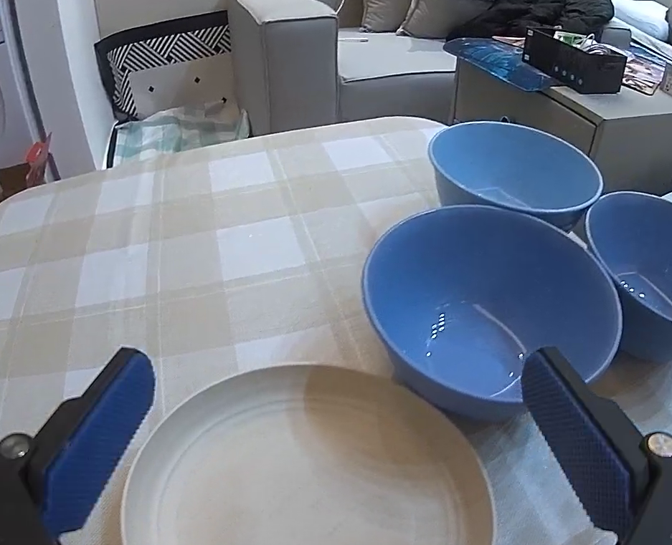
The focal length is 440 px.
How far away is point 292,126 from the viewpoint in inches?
41.80

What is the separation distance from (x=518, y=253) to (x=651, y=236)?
0.160 metres

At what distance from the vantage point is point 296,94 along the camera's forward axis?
3.278ft

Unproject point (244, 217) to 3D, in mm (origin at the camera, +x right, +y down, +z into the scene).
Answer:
(-97, -57, 453)

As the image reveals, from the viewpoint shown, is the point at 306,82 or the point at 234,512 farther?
the point at 306,82

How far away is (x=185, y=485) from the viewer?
239mm

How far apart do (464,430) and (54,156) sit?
1.312 meters

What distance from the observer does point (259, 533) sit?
0.224 meters

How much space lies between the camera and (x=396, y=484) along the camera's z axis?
246mm

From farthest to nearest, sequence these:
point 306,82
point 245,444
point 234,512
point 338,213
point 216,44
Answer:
point 216,44
point 306,82
point 338,213
point 245,444
point 234,512

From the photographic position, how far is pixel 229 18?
1.401m

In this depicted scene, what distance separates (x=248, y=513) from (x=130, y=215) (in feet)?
1.163

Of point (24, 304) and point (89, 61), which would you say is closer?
point (24, 304)

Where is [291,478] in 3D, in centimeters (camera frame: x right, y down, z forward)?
(-2.7, 12.9, 25.2)

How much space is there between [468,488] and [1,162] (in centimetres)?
137.1

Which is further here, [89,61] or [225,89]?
[225,89]

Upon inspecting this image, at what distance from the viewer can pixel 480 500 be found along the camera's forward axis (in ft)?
0.702

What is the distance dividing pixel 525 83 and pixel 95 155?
1.187m

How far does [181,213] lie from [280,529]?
346mm

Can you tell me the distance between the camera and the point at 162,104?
1.583m

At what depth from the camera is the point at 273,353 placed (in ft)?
1.079

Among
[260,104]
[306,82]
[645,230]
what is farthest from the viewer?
[260,104]

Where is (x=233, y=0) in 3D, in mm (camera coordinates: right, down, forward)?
(-343, -884, 1213)
